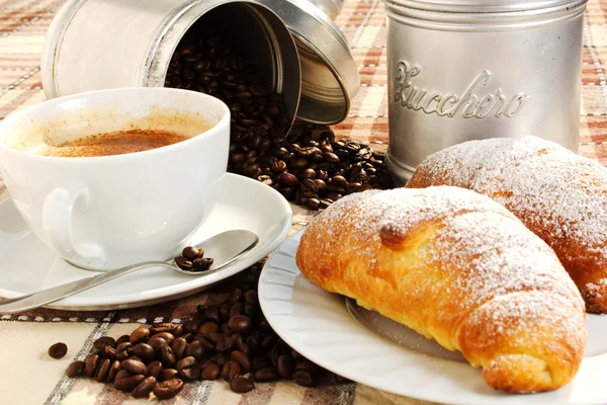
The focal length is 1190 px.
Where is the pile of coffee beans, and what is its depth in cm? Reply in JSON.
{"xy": [200, 350], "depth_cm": 49.6}
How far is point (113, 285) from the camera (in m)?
0.54
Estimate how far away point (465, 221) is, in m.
0.47
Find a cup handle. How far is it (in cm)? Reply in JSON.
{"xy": [65, 226], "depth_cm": 51.6}
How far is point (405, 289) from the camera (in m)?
0.47
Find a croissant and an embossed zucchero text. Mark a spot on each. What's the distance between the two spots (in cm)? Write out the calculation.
Croissant: at (453, 279), depth ≈ 45.7 cm
Embossed zucchero text: at (453, 99), depth ≈ 63.3 cm
Offset across the image ≈ 8.7 cm
Depth offset = 63.3 - 45.7 = 17.6 cm
Distance = sqrt(offset across the image^2 + depth offset^2) = sqrt(8.7^2 + 17.6^2) = 19.6 cm
